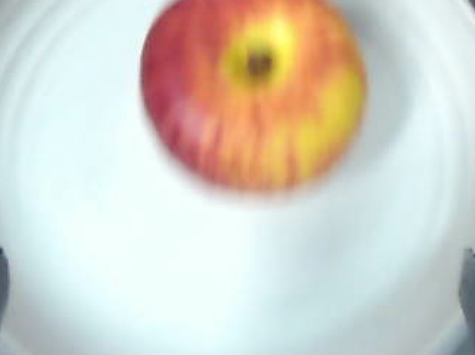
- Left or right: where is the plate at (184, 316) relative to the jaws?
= left
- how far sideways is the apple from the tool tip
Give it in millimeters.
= 2 to the right
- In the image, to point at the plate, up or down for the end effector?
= down
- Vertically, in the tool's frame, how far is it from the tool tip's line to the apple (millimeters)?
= 22 up
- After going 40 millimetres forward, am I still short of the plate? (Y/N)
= Y
